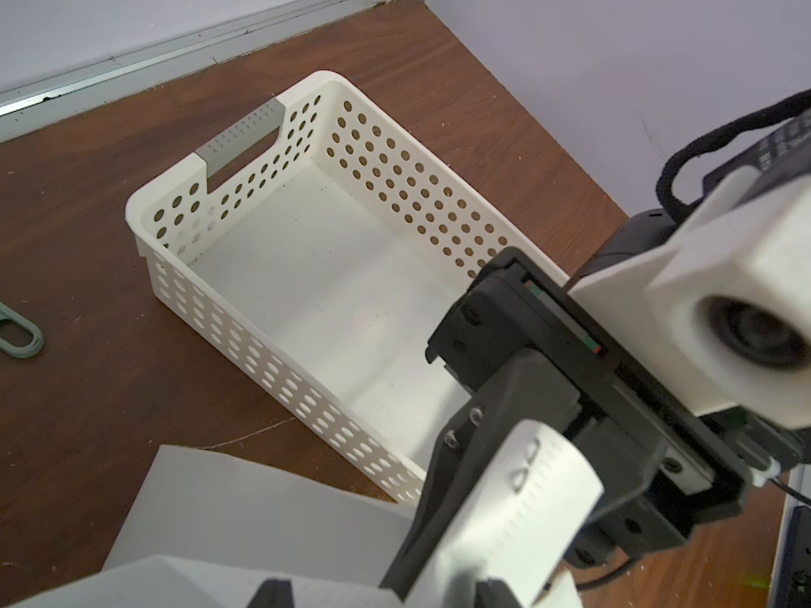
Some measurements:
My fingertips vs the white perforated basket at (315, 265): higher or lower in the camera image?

In the camera image, the fingertips appear lower than the white perforated basket at (315, 265).

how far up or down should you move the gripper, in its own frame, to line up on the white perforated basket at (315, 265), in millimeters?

The up/down move of the end effector in its own frame that lines it up with the white perforated basket at (315, 265) is 47 mm down.

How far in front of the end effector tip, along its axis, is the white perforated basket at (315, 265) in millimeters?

Looks like 309 mm.

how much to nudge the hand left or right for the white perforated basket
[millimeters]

56 mm left to line up with the white perforated basket.

